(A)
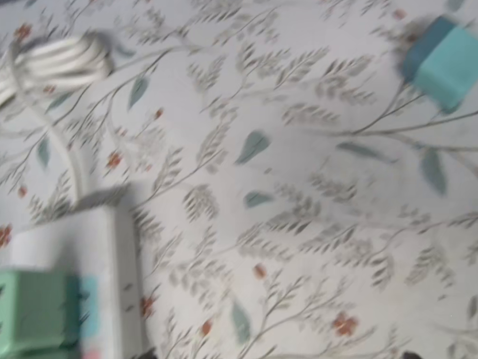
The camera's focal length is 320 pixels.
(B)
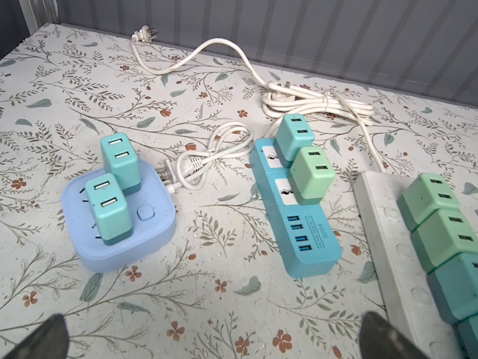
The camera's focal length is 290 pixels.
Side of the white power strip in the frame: right.
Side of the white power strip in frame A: left.
